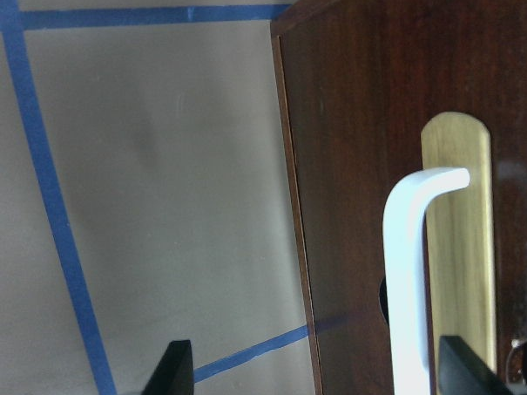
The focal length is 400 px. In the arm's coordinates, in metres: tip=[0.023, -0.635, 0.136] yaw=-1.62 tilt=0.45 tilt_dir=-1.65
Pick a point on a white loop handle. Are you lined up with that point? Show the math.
White loop handle: at (408, 288)
Spot straight below the gripper: (213, 262)
Offset right in the image ≈ 0.029 m
Offset up in the image ≈ 0.026 m, ignoring height (the point only appears below the landing spot because of the viewpoint)
Image right, in the arm's axes = (cos(yaw), sin(yaw)) = (cos(-1.62), sin(-1.62)) = (-0.049, -0.999)
Image up, in the arm's axes = (-sin(yaw), cos(yaw)) = (0.999, -0.049)
Move = offset right × image right + offset up × image up = 0.029 × (-0.049, -0.999) + 0.026 × (0.999, -0.049) = (0.025, -0.030) m
New position = tip + move = (0.023, -0.635) + (0.025, -0.030) = (0.048, -0.665) m
Length of the move = √(0.025² + (-0.030)²) = 0.039 m
Lined up (within 0.02 m)? 0.039 ≥ 0.02, so no
